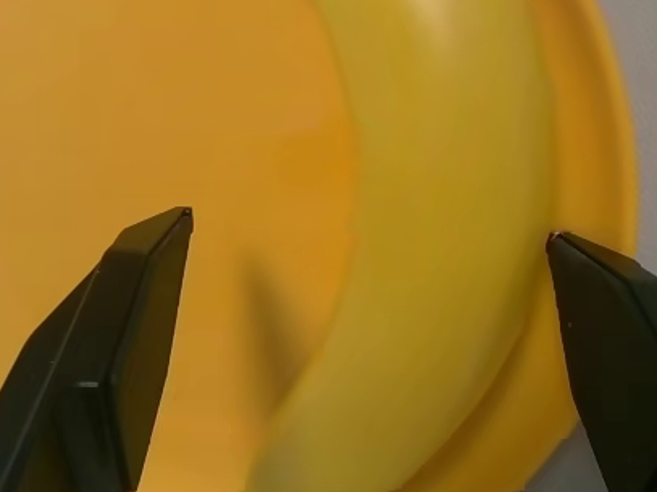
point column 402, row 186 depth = 0.11m
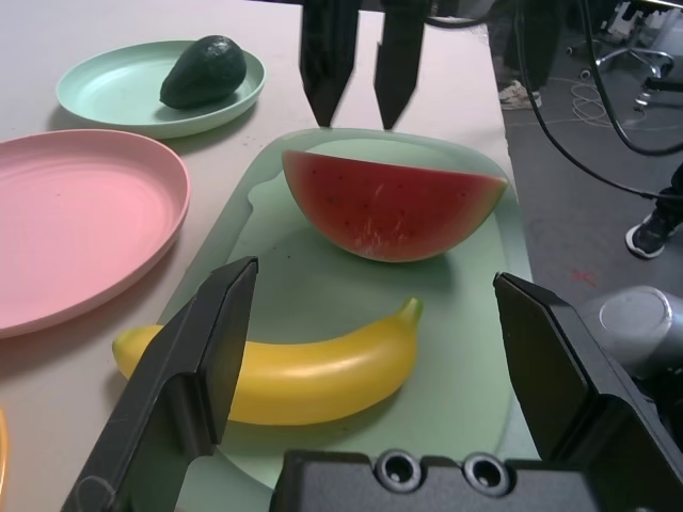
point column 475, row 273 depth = 0.27m
